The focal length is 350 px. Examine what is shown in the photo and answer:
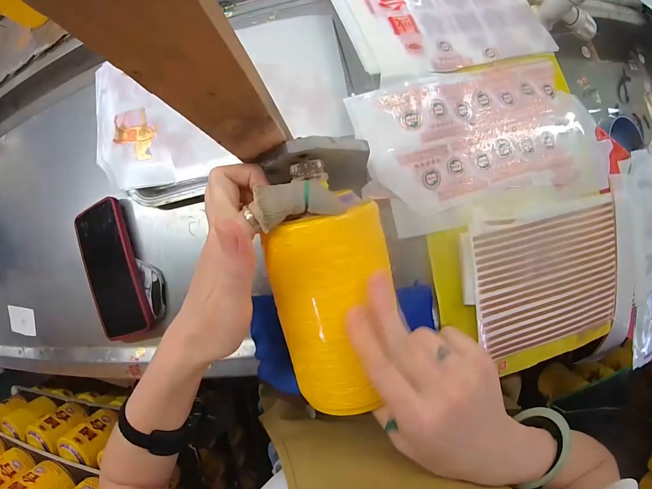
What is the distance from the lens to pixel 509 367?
0.338m

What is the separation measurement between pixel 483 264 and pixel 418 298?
7.9 centimetres

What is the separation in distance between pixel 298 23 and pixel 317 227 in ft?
0.917

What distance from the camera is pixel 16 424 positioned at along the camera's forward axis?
45.9 centimetres

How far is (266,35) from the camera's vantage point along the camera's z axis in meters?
0.348

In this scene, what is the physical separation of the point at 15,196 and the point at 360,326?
579 mm

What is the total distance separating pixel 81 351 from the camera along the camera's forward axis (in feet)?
1.279

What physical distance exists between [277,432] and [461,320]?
0.216m

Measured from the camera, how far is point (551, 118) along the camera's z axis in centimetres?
33.0

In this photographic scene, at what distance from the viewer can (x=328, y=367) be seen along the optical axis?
236 mm

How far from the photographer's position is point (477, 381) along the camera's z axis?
201 millimetres

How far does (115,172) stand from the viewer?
0.355 meters

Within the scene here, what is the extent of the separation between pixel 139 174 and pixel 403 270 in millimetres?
314

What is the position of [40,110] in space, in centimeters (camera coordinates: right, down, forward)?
(-46.2, -21.9, 39.6)

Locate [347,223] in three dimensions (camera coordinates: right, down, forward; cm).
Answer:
(1.4, -1.3, 22.0)

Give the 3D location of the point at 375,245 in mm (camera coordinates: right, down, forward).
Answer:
(33, 1, 229)

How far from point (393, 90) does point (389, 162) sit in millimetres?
78

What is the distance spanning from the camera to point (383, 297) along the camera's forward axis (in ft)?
0.725
